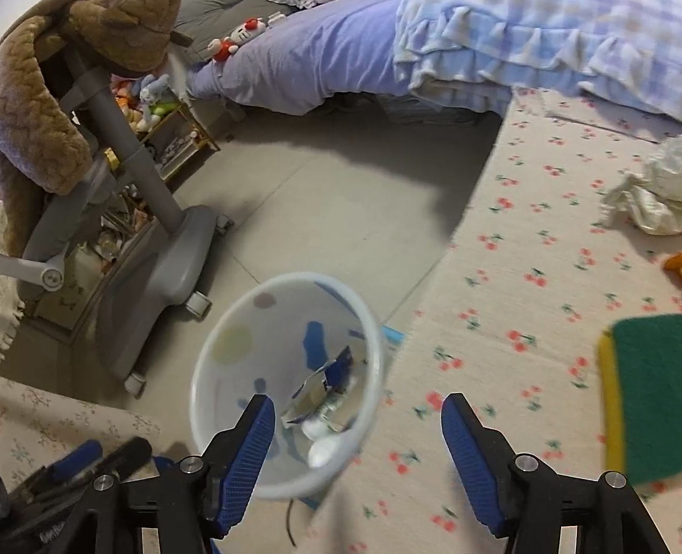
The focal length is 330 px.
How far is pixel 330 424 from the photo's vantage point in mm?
330

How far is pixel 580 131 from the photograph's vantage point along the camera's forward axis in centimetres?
23.1

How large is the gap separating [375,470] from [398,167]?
0.750 meters

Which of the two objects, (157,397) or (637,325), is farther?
(157,397)

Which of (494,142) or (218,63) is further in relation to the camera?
(218,63)

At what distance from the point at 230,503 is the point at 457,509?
129 mm

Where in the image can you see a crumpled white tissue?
(663,194)

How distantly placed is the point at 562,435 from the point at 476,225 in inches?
6.13

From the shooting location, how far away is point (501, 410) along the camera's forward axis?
151mm

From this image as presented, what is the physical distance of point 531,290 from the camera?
180mm

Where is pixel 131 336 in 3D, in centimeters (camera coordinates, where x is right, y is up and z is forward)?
(-59.0, -14.5, 76.3)

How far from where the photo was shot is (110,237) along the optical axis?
1271mm

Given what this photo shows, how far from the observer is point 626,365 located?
0.109m

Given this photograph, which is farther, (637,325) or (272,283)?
(272,283)

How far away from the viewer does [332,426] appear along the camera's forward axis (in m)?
0.327

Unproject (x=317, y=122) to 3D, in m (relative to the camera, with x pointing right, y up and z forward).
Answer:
(-0.094, 0.588, 1.133)

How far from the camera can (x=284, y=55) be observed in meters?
0.743

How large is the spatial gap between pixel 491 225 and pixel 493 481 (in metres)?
0.194

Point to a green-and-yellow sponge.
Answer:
(658, 395)
